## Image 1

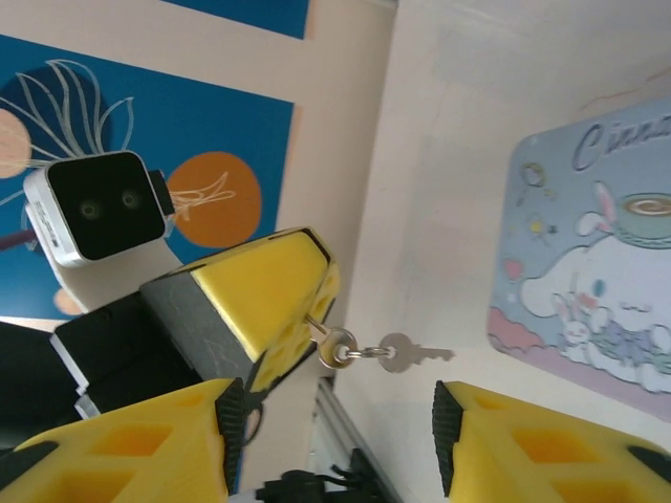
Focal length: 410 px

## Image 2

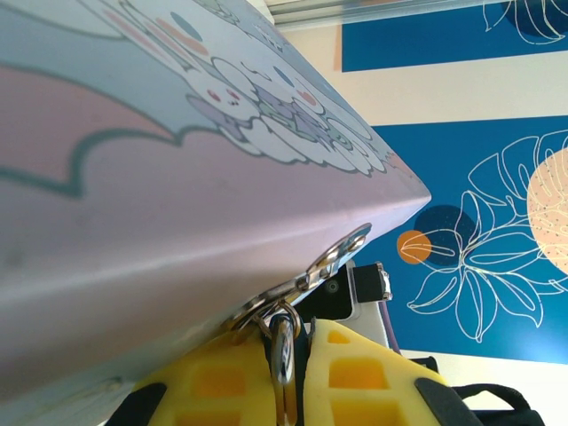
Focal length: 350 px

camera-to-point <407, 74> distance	65.4cm
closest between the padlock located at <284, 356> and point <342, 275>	the padlock located at <284, 356>
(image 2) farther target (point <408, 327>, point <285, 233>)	point <408, 327>
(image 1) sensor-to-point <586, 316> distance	19.0cm
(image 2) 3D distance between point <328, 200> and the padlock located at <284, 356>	3.8cm
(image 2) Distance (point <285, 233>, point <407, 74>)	68.2cm
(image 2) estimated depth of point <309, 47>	70.0cm
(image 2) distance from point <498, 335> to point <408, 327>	14.4cm
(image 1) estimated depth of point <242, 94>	69.2cm
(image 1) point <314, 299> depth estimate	14.1cm
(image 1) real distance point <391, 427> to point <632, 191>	41.7cm
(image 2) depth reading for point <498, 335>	58.6cm
